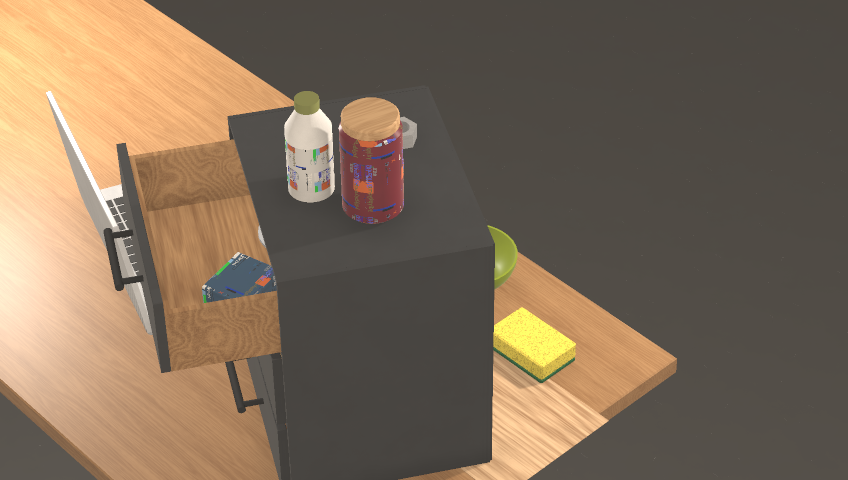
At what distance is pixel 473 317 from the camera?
2.58 meters

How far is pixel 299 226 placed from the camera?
254.4 centimetres

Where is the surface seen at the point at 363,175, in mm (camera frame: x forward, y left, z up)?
(2491, 71, 75)

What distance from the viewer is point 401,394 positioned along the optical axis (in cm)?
263.3

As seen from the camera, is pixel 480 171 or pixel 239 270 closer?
pixel 239 270

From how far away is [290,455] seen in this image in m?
2.65

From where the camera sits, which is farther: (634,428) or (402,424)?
(634,428)

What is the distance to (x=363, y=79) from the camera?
4824 mm

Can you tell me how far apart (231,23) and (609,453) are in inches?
63.38

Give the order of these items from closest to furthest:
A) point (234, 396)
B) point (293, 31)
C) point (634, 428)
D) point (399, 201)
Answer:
point (399, 201), point (234, 396), point (634, 428), point (293, 31)

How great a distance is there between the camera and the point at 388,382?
8.577ft

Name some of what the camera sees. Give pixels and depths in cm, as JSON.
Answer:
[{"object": "box", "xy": [239, 279], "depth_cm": 260.7}, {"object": "sponge", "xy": [533, 345], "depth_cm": 287.1}]

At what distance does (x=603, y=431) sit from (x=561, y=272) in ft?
1.49

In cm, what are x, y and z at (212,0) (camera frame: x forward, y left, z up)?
(507.3, 50.4, 57.1)

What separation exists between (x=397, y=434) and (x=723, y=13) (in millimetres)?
2568

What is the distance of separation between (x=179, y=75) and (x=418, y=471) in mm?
958

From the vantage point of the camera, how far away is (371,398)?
2625 millimetres

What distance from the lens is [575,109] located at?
4.73 meters
